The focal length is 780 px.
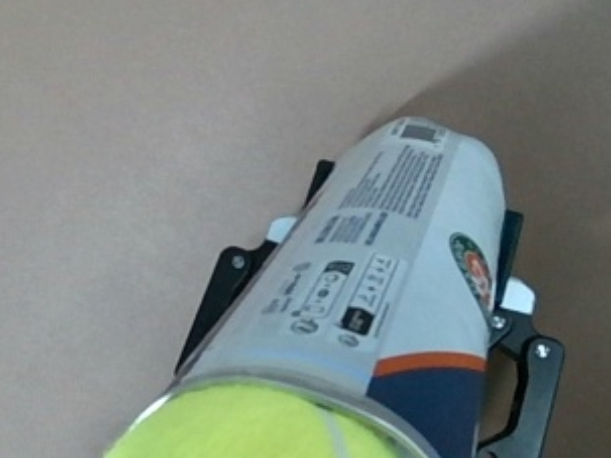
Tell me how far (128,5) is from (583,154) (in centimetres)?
20.1

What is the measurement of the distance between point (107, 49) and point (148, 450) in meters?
0.258

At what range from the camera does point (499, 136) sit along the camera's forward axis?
12.64 inches

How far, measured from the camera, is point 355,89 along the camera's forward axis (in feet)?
1.086

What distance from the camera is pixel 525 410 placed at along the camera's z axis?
277mm

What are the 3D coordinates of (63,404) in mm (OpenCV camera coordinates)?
(-138, 101, 439)

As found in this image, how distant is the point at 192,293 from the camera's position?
38.7 cm

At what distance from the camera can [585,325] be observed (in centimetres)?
33.6

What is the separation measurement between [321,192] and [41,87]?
180 millimetres

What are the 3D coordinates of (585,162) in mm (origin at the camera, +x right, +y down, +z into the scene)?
(113, -26, 315)

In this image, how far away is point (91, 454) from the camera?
44.8 centimetres

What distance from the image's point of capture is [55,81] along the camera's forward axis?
0.366 meters

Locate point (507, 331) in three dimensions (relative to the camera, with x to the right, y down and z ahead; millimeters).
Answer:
(73, 38, 281)

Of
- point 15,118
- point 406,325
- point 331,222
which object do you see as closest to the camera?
point 406,325

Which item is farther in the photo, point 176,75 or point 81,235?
point 81,235

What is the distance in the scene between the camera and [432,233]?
0.216 metres

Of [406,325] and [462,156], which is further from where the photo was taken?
[462,156]

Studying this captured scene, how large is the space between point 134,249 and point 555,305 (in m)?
0.201

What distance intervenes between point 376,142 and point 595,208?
0.337 ft

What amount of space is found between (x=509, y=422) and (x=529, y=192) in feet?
0.322

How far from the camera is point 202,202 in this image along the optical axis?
36.8 cm

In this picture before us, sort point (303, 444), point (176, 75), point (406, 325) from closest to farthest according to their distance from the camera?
1. point (303, 444)
2. point (406, 325)
3. point (176, 75)

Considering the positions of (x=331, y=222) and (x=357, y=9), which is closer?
(x=331, y=222)
